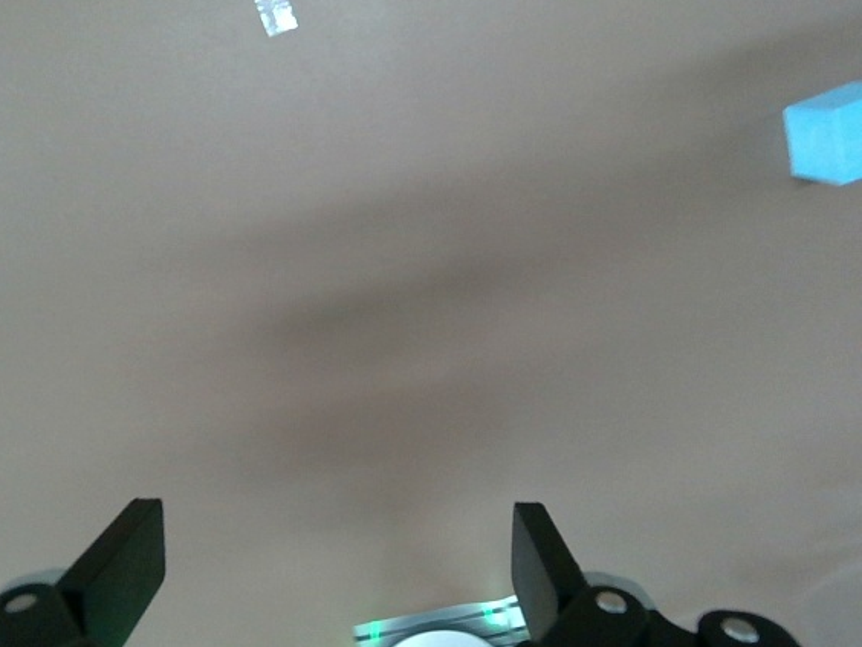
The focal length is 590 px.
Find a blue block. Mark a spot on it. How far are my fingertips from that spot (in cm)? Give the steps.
Where the fingertips would meet: at (340, 513), depth ≈ 16.4 cm
Blue block: at (827, 133), depth ≈ 48.5 cm
Ahead = object depth − fingertip depth = 48.5 − 16.4 = 32.1 cm
Right of the fingertips ≈ 38.2 cm
Down from the fingertips ≈ -19.1 cm
Total distance = √(ahead² + right² + down²) = √(32.1² + 38.2² + (-19.1)²) = 53.4 cm
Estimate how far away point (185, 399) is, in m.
0.576
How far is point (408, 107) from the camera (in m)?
0.496
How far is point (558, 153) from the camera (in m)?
0.510
